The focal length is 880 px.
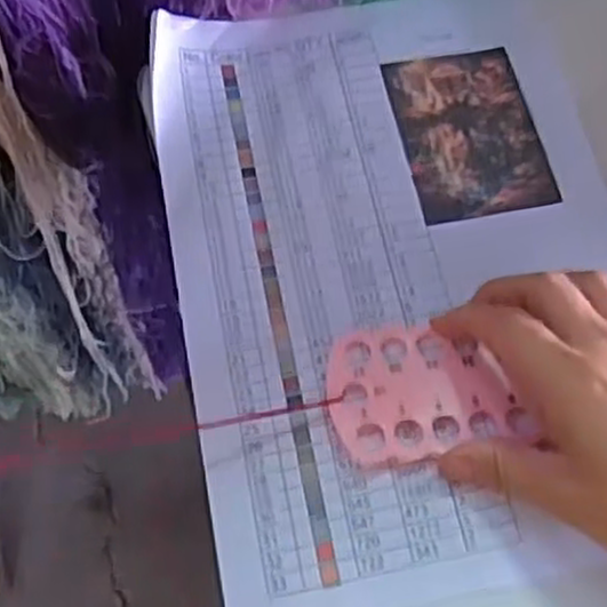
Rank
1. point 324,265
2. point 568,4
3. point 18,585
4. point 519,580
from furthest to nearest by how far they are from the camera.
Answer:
1. point 18,585
2. point 568,4
3. point 324,265
4. point 519,580

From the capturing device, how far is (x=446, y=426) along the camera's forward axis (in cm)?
37.3

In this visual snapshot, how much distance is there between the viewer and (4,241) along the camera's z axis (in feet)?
1.781

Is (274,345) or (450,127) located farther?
(450,127)

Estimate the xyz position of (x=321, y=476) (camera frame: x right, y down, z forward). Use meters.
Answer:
(0.008, 0.070, 0.369)

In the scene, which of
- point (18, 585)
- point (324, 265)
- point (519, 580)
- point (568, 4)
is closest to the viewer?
point (519, 580)

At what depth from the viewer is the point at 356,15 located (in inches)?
17.81

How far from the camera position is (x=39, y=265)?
0.586m

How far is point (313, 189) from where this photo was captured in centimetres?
41.7

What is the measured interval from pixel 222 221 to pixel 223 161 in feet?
0.106

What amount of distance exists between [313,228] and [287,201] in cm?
1.9

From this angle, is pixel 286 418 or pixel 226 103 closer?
pixel 286 418

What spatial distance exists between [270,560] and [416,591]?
2.30 inches

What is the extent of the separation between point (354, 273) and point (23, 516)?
0.994m

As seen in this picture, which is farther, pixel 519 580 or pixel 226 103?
pixel 226 103

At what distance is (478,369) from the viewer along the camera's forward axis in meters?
0.382

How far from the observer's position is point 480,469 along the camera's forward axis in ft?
1.158

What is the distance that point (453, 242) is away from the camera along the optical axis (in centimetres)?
41.0

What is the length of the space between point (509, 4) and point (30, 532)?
104.5cm

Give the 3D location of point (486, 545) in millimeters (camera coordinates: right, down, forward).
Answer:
(73, 96, 361)

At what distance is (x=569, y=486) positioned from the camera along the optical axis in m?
0.329

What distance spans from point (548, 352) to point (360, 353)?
0.085 m

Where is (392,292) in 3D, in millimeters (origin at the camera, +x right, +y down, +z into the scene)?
(40, -5, 399)
